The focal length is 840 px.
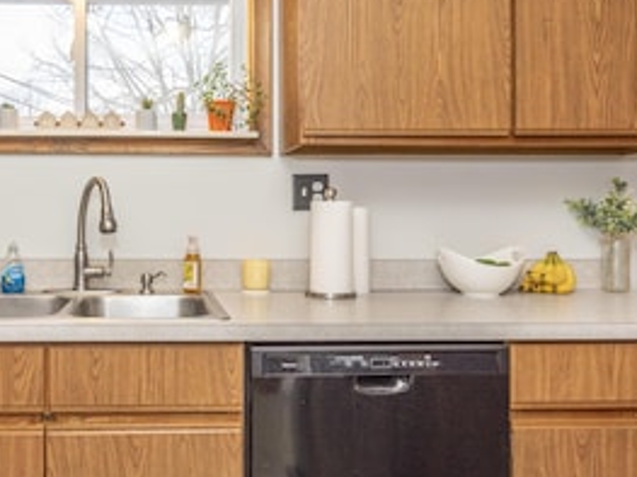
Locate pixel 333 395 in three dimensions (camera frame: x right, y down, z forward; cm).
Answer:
(3, 36, 190)

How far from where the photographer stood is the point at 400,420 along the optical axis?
192 centimetres

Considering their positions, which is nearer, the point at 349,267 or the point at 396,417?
the point at 396,417

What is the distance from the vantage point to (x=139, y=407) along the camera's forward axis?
6.11 ft

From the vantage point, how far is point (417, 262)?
8.88 ft

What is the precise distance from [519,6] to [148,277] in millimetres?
1301

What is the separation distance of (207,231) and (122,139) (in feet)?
1.27

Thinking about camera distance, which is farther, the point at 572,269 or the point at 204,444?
the point at 572,269

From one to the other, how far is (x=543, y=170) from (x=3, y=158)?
1.72 meters

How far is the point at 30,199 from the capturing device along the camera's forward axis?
2.57m

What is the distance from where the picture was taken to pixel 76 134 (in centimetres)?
254

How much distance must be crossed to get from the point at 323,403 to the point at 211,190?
98cm

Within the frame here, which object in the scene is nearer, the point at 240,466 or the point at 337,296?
the point at 240,466

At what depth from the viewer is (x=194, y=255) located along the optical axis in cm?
256

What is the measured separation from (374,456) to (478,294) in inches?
30.6

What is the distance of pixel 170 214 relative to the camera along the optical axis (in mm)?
2630

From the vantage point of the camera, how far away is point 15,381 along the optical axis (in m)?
1.82

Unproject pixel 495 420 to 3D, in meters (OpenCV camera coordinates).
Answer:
(0.40, 0.42, 1.96)

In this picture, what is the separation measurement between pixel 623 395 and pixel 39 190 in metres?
1.75

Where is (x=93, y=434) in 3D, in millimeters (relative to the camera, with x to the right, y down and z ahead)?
(-507, 441, 1845)

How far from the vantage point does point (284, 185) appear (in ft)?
8.80
